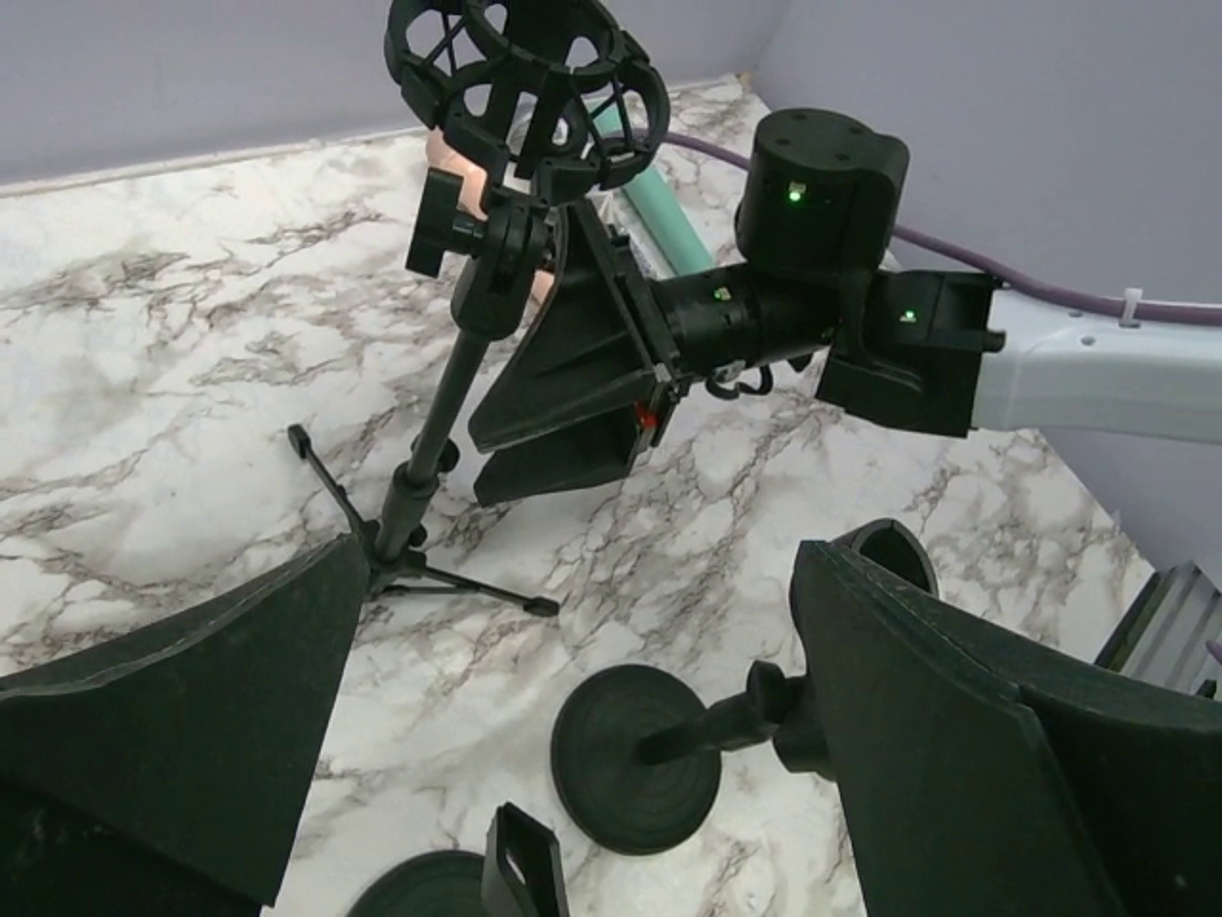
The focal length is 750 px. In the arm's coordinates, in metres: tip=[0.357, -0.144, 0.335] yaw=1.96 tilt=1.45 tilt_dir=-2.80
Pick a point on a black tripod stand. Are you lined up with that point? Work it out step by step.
Black tripod stand: pixel (604, 167)
Where the gripper would land if lowered straight down: (383, 795)
Error right in the picture ≈ 0.006 m
Error up in the picture ≈ 0.138 m
Picture right, in the arm's axes = (cos(yaw), sin(yaw)) = (cos(1.96), sin(1.96)) = (-0.379, 0.925)
Picture up, in the arm's axes = (-sin(yaw), cos(yaw)) = (-0.925, -0.379)
Move = error right · picture right + error up · picture up = 0.006 · (-0.379, 0.925) + 0.138 · (-0.925, -0.379) = (-0.130, -0.047) m
New position = tip + move = (0.357, -0.144) + (-0.130, -0.047) = (0.227, -0.191) m
Length of the move = √((-0.130)² + (-0.047)²) = 0.138 m
Lined up (within 0.02 m)? 0.138 ≥ 0.02, so no
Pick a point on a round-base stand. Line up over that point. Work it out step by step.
Round-base stand: pixel (638, 810)
Where the gripper would land if lowered straight down: (383, 795)
Error right in the picture ≈ 0.144 m
Error up in the picture ≈ -0.002 m
Picture right, in the arm's axes = (cos(yaw), sin(yaw)) = (cos(1.96), sin(1.96)) = (-0.379, 0.925)
Picture up, in the arm's axes = (-sin(yaw), cos(yaw)) = (-0.925, -0.379)
Move = error right · picture right + error up · picture up = 0.144 · (-0.379, 0.925) + (-0.002) · (-0.925, -0.379) = (-0.053, 0.134) m
New position = tip + move = (0.357, -0.144) + (-0.053, 0.134) = (0.304, -0.010) m
Length of the move = √((-0.053)² + 0.134²) = 0.144 m
Already lined up (within 0.02 m)? 0.144 ≥ 0.02, so no
